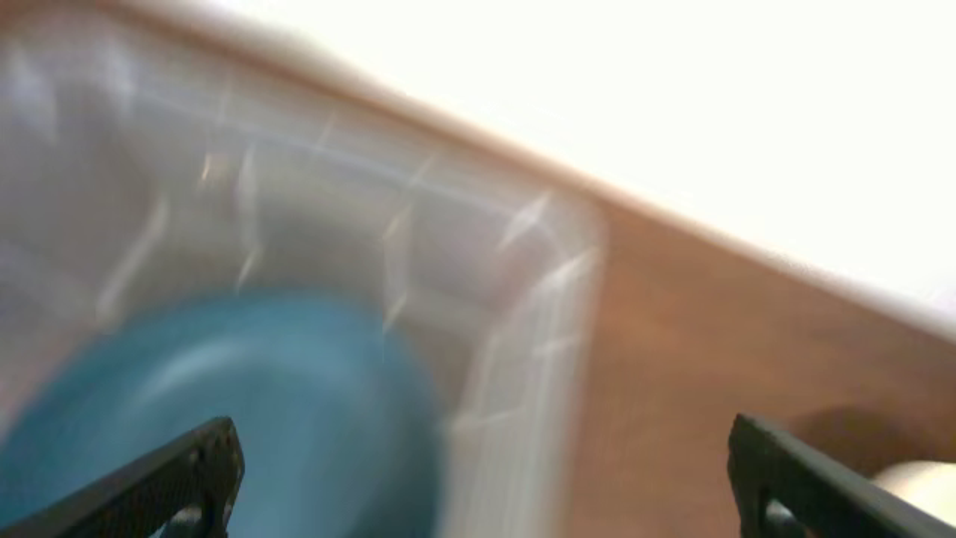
Depth estimate for the blue bowl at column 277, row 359, please.
0.334 meters
How far is the blue bowl displaced sideways from the gripper fingers?
Left: 0.137 meters
